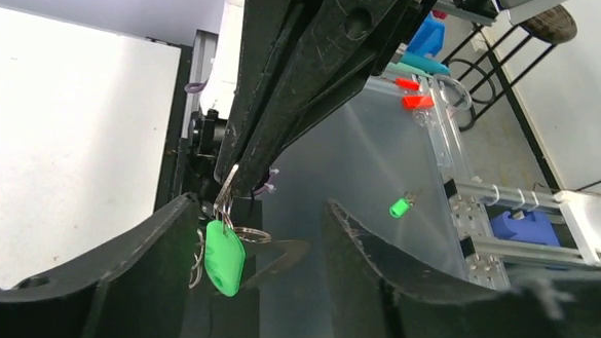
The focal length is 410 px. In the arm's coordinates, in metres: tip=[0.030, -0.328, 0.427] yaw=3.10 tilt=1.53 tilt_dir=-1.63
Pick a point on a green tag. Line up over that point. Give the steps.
Green tag: at (225, 251)
Going straight down, the gripper lands at: (239, 233)
Gap right in the image: about -0.004 m
Gap up in the image: about -0.007 m
Image right, in the arm's axes = (cos(yaw), sin(yaw)) = (cos(3.10), sin(3.10)) = (-0.999, 0.042)
Image up, in the arm's axes = (-sin(yaw), cos(yaw)) = (-0.042, -0.999)
Move = gap right * image right + gap up * image up = -0.004 * (-0.999, 0.042) + (-0.007) * (-0.042, -0.999) = (0.004, 0.007) m
Goal = tip + move = (0.030, -0.328) + (0.004, 0.007) = (0.034, -0.321) m
Distance to move = sqrt(0.004^2 + 0.007^2) = 0.008 m
Lined up before the move (within 0.02 m)? 0.008 < 0.02, so yes
